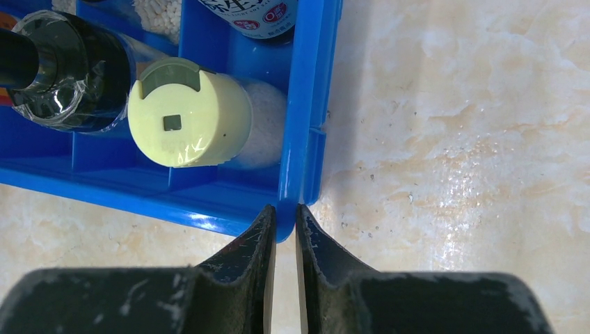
which farther the point at (347, 144) vs the point at (210, 240)	point at (210, 240)
depth of the point at (376, 16) (inches)	8.2
depth of the point at (483, 264) (inches)	7.9
distance from the point at (85, 185) to the point at (404, 162) (inches)	8.3
straight-line distance the point at (210, 240) to the point at (201, 255) (inches)	0.7
